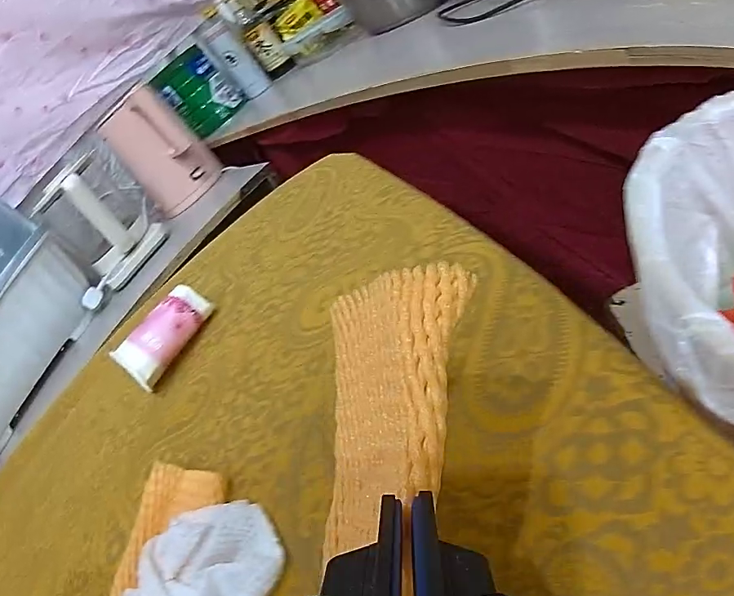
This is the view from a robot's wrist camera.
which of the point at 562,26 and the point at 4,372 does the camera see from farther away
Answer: The point at 4,372.
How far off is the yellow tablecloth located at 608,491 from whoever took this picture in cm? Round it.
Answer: 15 cm.
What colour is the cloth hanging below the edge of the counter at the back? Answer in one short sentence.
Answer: The hanging cloth is dark red.
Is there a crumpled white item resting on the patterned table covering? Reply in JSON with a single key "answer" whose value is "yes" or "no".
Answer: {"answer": "yes"}
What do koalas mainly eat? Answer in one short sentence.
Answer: Koalas mainly eat eucalyptus leaves.
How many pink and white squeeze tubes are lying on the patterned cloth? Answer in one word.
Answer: One
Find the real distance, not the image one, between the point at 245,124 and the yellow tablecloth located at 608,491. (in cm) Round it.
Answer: 86 cm.
